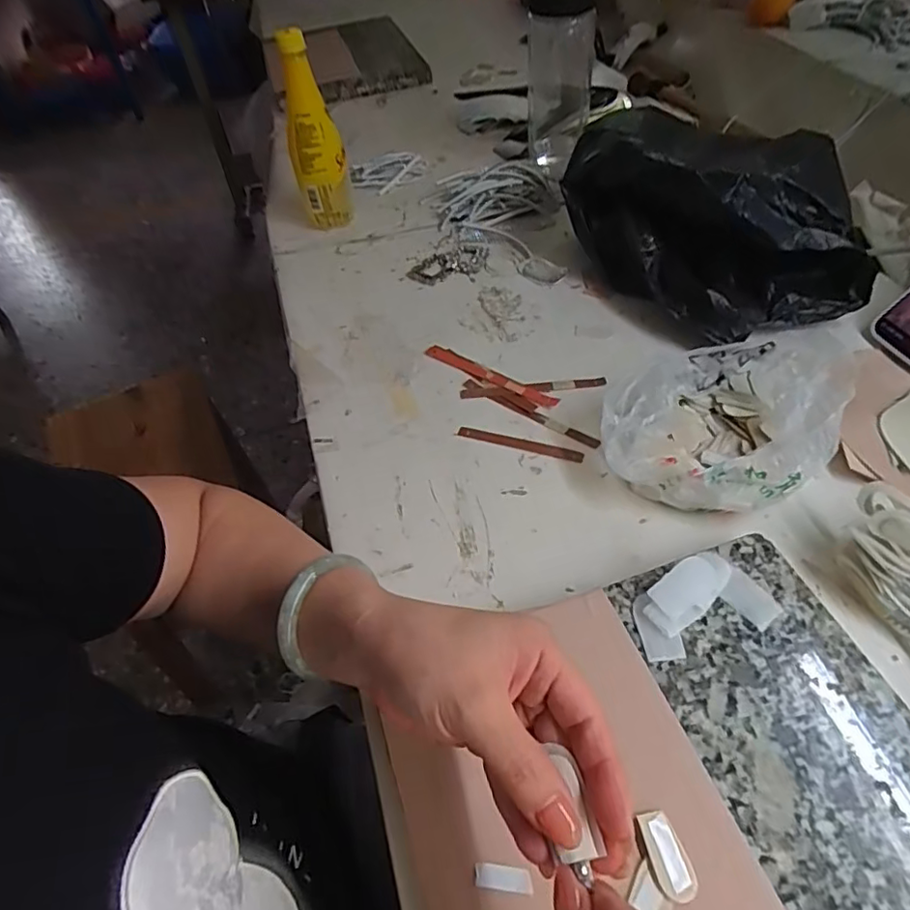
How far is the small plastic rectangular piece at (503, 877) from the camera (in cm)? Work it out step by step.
Opposite edges: (474, 874), (532, 883)
True span ≈ 2.9 cm
Span in the image = √((532 - 474)² + (883 - 874)²) = 59 px
Focal length ≈ 590 px
Distance = focal length · true span / span in the image = 590 · 2.9 / 59 = 29.0 cm
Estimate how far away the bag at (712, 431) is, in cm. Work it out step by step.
Opposite edges: (602, 444), (853, 394)
True span ≈ 20.1 cm
Span in the image = √((853 - 602)² + (444 - 394)²) = 256 px
Distance = focal length · true span / span in the image = 590 · 20.1 / 256 = 46.3 cm
